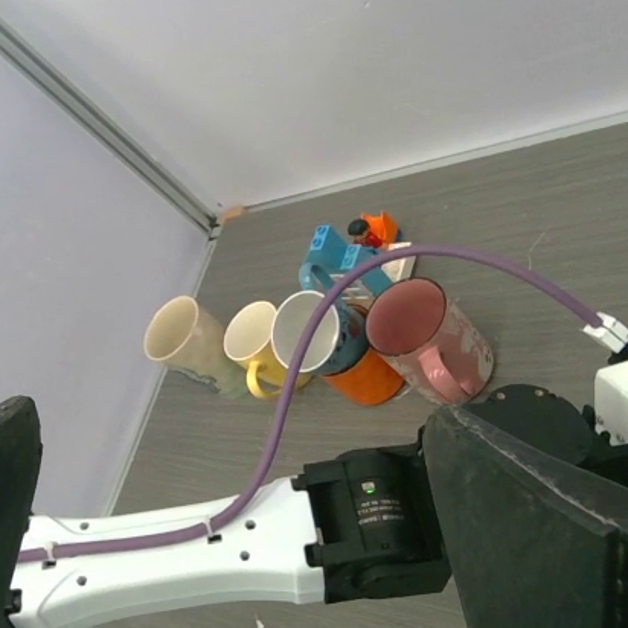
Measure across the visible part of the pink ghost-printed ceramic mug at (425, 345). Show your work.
Actual size ≈ 8.0 cm
Edge pixels: (397, 370), (464, 314)
Size in pixels = √((464 − 397)² + (370 − 314)²) = 87 px
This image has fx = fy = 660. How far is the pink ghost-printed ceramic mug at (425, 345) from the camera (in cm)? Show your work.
Depth = focal length × actual size / size in pixels = 660 × 8.0 / 87 = 60.7 cm
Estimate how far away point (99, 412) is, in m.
1.044
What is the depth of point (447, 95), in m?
0.798
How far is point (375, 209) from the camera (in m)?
0.903
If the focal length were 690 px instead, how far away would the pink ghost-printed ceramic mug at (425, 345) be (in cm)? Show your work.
Depth = focal length × actual size / size in pixels = 690 × 8.0 / 87 = 63.4 cm
